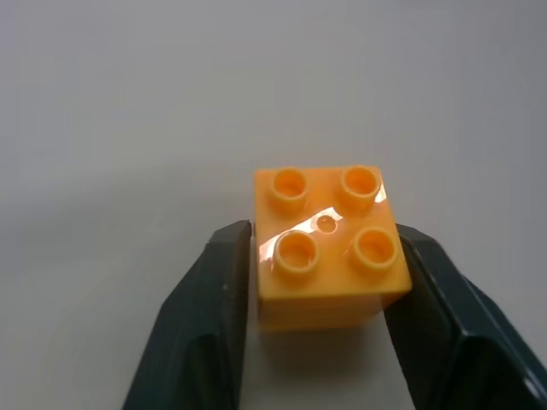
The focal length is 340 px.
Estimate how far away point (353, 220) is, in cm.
7.9
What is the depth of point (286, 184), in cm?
8.4
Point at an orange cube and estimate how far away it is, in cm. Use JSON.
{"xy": [331, 260], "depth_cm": 7.5}
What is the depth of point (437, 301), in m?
0.064
